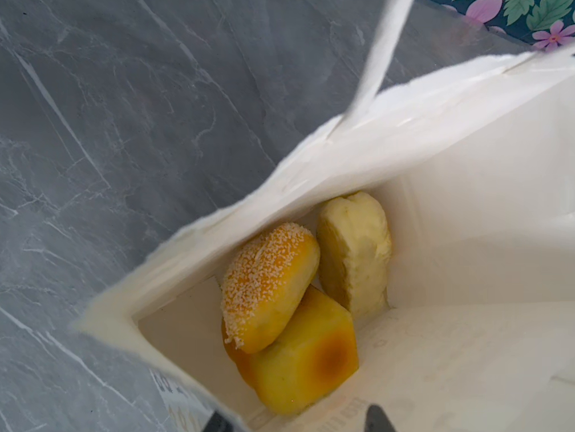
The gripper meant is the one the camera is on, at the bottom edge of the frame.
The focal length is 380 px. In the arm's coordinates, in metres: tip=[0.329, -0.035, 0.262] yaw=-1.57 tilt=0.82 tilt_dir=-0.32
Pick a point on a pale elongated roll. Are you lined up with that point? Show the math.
Pale elongated roll: pixel (355, 238)
Going straight down, the gripper lands at: (199, 367)
Error right in the picture ≈ 0.092 m
Error up in the picture ≈ 0.084 m
Picture right, in the arm's axes = (cos(yaw), sin(yaw)) = (cos(-1.57), sin(-1.57)) = (0.001, -1.000)
Picture up, in the arm's axes = (-sin(yaw), cos(yaw)) = (1.000, 0.001)
Move = error right × picture right + error up × picture up = 0.092 × (0.001, -1.000) + 0.084 × (1.000, 0.001) = (0.084, -0.092) m
Target = tip + move = (0.329, -0.035) + (0.084, -0.092) = (0.413, -0.127) m
Length of the move = √(0.084² + (-0.092)²) = 0.125 m
Lined up (within 0.02 m)? 0.125 ≥ 0.02, so no
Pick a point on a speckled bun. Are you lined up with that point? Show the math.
Speckled bun: pixel (275, 264)
Going straight down, the gripper lands at: (199, 367)
Error right in the picture ≈ 0.032 m
Error up in the picture ≈ 0.063 m
Picture right, in the arm's axes = (cos(yaw), sin(yaw)) = (cos(-1.57), sin(-1.57)) = (0.001, -1.000)
Picture up, in the arm's axes = (-sin(yaw), cos(yaw)) = (1.000, 0.001)
Move = error right × picture right + error up × picture up = 0.032 × (0.001, -1.000) + 0.063 × (1.000, 0.001) = (0.063, -0.032) m
Target = tip + move = (0.329, -0.035) + (0.063, -0.032) = (0.392, -0.067) m
Length of the move = √(0.063² + (-0.032)²) = 0.071 m
Lined up (within 0.02 m)? 0.071 ≥ 0.02, so no
